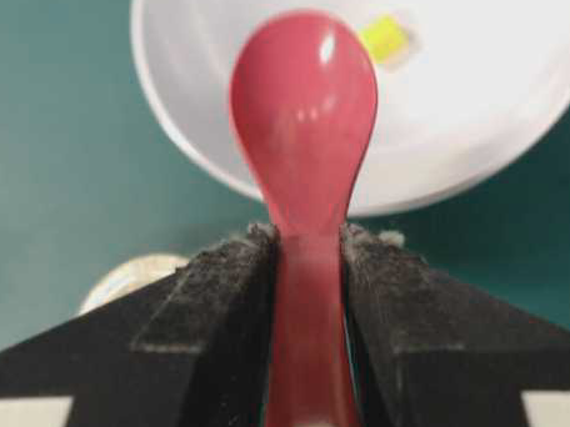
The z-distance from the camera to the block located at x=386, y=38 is 30.6 centimeters.
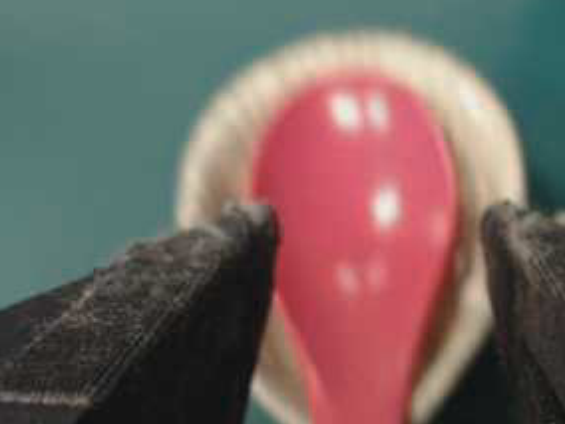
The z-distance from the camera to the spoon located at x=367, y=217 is 22.8 centimeters.
